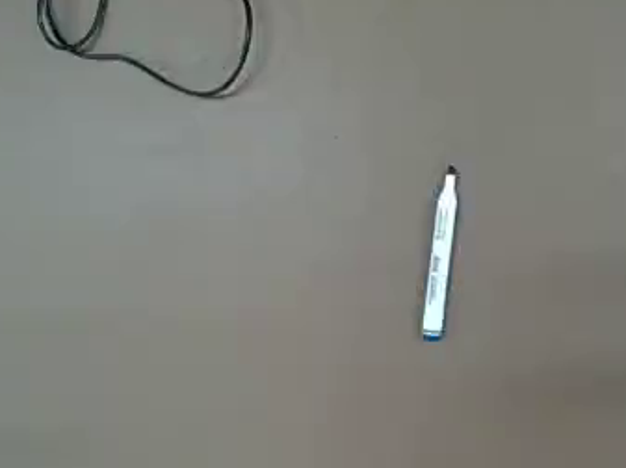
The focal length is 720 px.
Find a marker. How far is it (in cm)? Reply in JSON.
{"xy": [446, 203], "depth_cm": 56.5}
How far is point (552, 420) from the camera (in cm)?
60.2
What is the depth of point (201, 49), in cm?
55.3
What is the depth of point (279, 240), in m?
0.579
